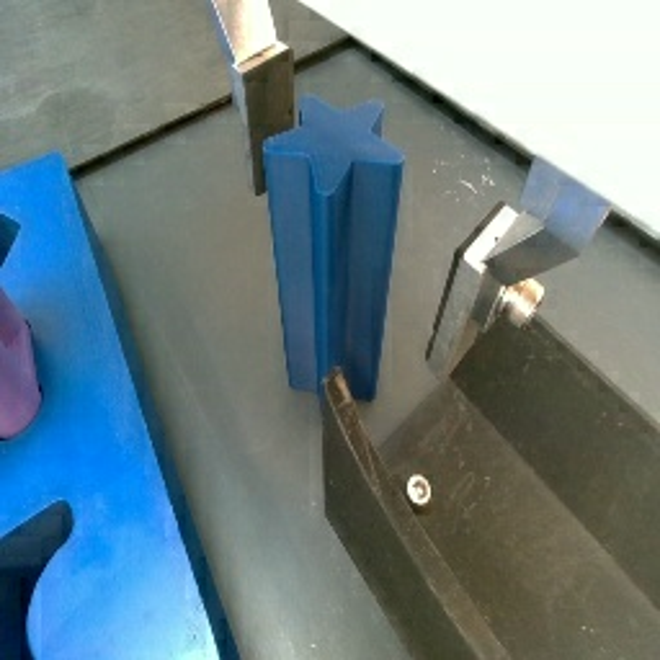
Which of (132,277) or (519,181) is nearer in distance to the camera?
(132,277)

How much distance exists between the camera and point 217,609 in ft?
0.450

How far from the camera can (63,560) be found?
114mm

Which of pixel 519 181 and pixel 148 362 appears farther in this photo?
pixel 519 181

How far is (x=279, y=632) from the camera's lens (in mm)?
149

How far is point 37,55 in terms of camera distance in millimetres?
266

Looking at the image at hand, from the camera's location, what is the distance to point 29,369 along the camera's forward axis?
0.140m

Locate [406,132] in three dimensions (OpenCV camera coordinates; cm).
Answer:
(6.4, -11.5, 30.8)

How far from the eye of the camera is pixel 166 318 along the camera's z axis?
0.728ft

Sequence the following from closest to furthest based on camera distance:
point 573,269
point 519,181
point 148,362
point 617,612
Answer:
1. point 617,612
2. point 148,362
3. point 573,269
4. point 519,181

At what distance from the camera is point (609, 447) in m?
0.153

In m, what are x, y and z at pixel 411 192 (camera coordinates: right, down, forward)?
(0.060, -0.072, 0.273)

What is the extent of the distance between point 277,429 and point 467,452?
0.281 feet

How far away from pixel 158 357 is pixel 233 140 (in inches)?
6.06

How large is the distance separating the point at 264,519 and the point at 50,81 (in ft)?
0.870

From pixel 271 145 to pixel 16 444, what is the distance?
112 millimetres

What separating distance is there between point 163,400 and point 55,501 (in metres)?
0.076

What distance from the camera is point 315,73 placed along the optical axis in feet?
1.166

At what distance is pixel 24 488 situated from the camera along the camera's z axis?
0.409 ft

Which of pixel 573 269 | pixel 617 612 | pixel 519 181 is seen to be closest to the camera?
pixel 617 612

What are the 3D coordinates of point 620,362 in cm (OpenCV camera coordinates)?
(15.2, 1.1, 20.4)

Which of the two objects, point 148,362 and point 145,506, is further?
point 148,362

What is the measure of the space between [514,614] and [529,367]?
73mm
